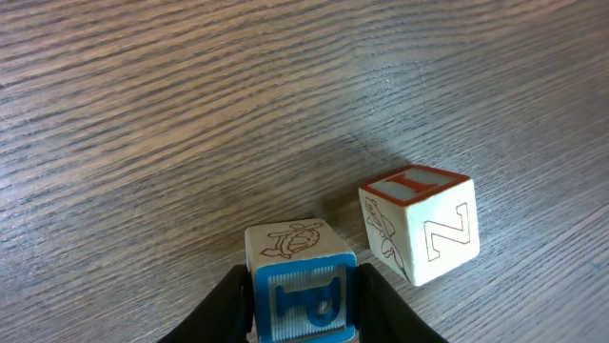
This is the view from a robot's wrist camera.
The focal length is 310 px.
How far is the cream cube near [417, 200] displaced sideways from the gripper fingers? Answer in cm. Digits only. Positive means right. +3.7
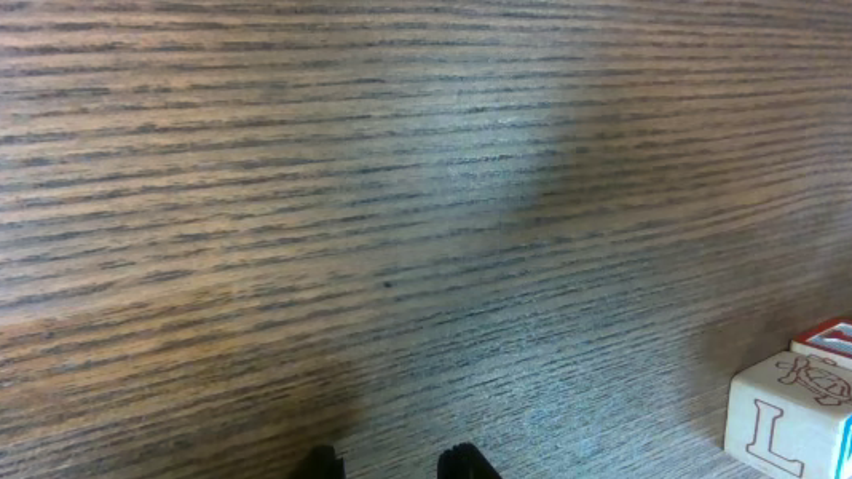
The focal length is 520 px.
How far is the cream cube near [809, 409] displaced sideways from the gripper fingers? Answer in cm. Digits only. Use signs: + is right. +11.7
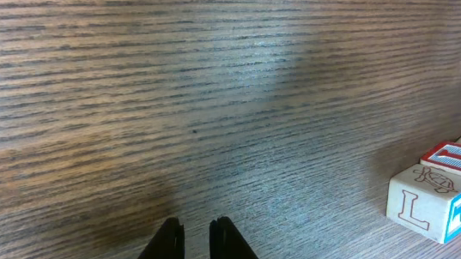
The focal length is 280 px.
How far is the cream cube near [432, 194] displaced sideways from the gripper fingers? Answer in cm. Digits only. Count right as positive. +12.6
